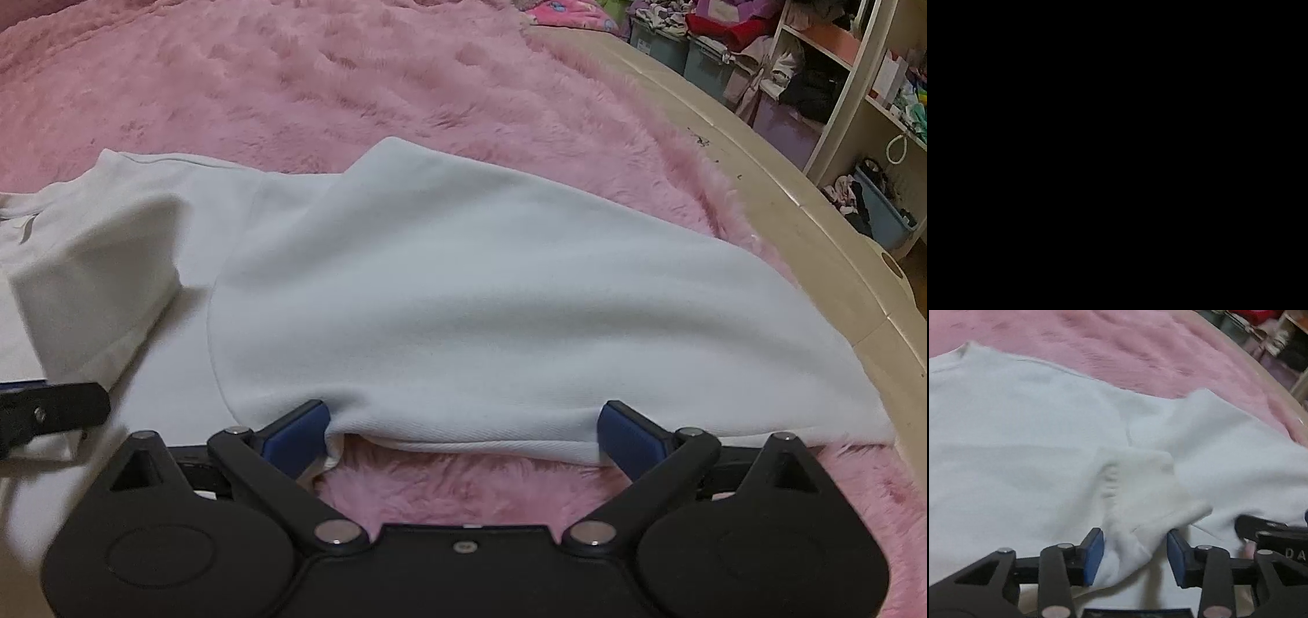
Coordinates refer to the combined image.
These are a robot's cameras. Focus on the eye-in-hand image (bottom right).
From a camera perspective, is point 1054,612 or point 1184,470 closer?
point 1054,612

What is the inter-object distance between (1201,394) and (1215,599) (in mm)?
248

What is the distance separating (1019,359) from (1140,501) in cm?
21.5

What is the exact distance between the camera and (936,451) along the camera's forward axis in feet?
0.593

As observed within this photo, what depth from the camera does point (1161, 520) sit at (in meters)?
0.167

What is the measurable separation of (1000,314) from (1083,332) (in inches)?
5.27

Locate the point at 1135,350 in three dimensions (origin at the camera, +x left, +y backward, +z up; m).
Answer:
(-0.022, -0.375, 0.164)

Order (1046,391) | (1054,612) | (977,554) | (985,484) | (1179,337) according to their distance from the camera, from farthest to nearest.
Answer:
(1179,337) → (1046,391) → (985,484) → (977,554) → (1054,612)

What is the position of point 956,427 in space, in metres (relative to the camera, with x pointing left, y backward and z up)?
(0.136, -0.201, 0.030)

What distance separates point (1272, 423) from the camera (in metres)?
0.375

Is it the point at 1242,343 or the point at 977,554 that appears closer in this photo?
the point at 977,554

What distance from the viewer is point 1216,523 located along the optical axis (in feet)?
0.675

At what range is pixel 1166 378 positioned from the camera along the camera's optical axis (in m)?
0.349

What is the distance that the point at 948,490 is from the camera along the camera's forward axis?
166 millimetres

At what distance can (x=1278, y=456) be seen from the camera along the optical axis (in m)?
0.290

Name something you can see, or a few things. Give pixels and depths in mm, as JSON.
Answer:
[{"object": "white garment", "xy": [983, 448], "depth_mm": 199}]

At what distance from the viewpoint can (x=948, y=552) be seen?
0.462 ft

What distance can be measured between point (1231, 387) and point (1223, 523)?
276 millimetres
